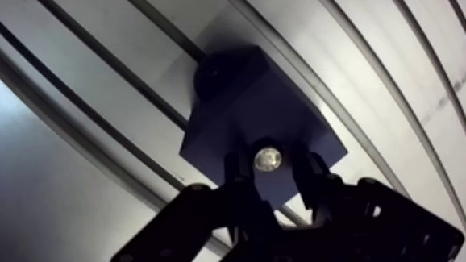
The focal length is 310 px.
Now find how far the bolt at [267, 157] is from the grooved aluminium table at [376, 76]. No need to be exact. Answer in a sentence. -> The 3D distance between the grooved aluminium table and the bolt comes to 13 cm.
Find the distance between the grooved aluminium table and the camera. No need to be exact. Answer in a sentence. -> The grooved aluminium table has a depth from the camera of 23 cm.
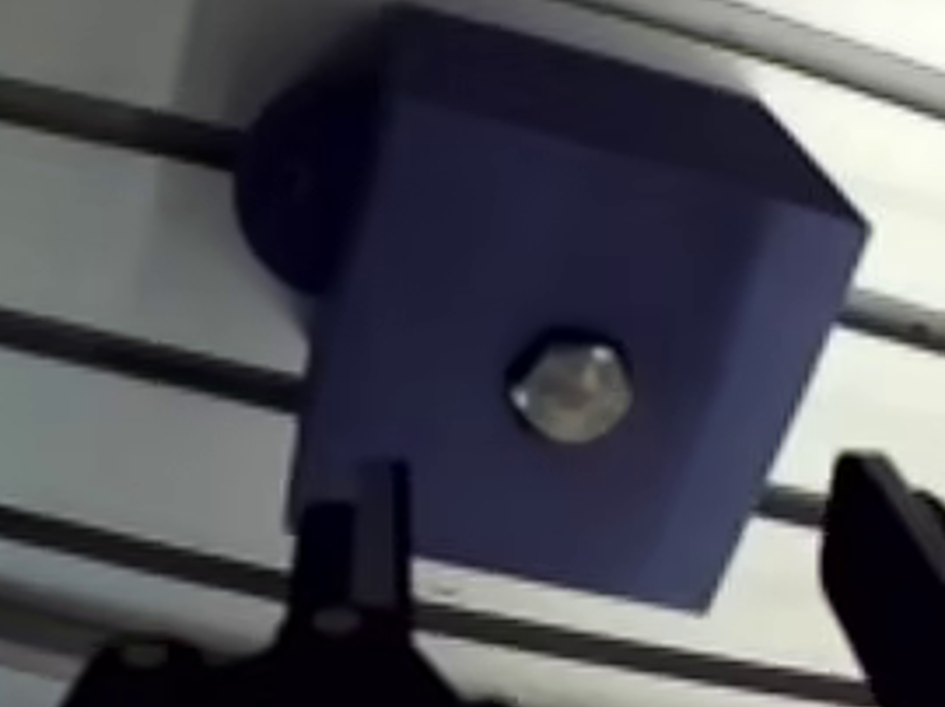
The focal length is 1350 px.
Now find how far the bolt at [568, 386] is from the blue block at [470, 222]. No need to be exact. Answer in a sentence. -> The 3D distance between the blue block and the bolt comes to 3 cm.
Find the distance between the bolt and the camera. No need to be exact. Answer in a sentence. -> The bolt has a depth from the camera of 20 cm.
